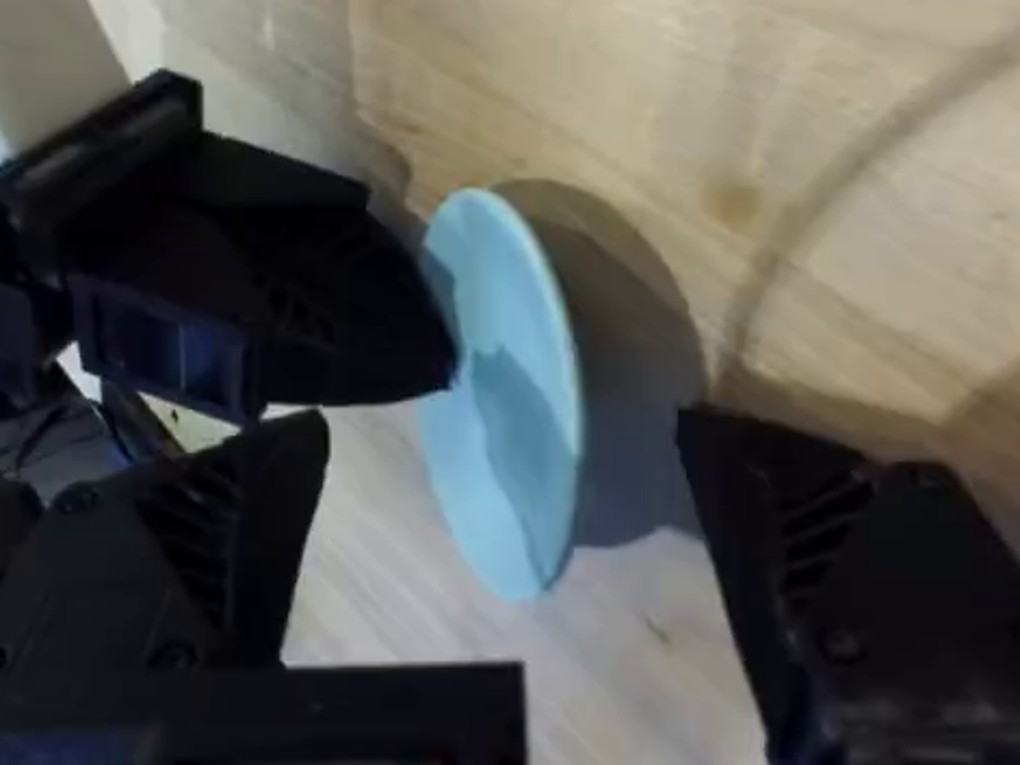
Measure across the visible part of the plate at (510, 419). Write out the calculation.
True size ~ 11.3 cm
Edge pixels: (500, 198), (500, 594)
Size in pixels = 594 - 198 = 396 px
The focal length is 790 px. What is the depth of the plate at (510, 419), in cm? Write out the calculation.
Depth = focal length * true size / size in pixels = 790 * 11.3 / 396 = 22.5 cm
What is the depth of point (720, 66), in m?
0.175
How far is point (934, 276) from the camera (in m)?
0.156
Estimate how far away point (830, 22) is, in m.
0.157
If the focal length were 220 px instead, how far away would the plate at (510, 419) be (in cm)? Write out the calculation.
Depth = focal length * true size / size in pixels = 220 * 11.3 / 396 = 6.3 cm
